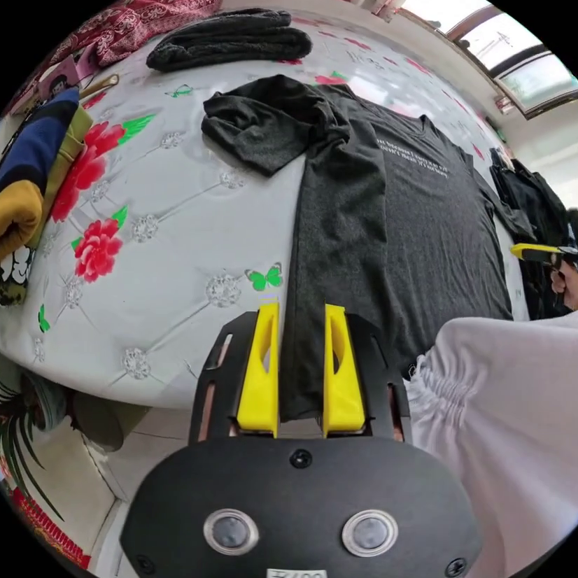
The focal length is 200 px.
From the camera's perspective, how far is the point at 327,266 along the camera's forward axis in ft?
0.74

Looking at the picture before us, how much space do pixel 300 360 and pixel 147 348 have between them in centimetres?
16.5

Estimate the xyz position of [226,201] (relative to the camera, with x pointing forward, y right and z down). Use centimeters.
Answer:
(22.0, -7.6, -10.5)

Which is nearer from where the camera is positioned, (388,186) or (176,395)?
(176,395)

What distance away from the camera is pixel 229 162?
0.751 ft

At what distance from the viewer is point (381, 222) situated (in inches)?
9.78

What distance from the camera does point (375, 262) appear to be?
0.787 ft

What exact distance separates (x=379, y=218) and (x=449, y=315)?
7.80 inches

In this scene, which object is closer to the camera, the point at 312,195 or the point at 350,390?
the point at 350,390

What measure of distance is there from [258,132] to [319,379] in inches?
13.15

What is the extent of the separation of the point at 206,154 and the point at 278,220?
0.15 m

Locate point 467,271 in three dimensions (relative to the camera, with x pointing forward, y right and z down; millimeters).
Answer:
(284, 347, -42)

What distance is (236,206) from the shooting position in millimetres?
222

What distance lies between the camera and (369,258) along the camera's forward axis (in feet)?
0.79

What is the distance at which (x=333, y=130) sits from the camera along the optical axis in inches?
9.37

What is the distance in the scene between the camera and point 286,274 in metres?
0.22

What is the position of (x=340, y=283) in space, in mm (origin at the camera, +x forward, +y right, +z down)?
(226, 60, -8)

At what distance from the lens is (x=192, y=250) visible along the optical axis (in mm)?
203

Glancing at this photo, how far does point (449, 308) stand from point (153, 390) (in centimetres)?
43.6

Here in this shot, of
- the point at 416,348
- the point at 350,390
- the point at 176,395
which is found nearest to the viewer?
the point at 350,390

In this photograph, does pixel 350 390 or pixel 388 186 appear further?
pixel 388 186

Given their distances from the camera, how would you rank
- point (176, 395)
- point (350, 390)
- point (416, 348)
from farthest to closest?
point (416, 348) → point (176, 395) → point (350, 390)

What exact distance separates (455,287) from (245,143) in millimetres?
404
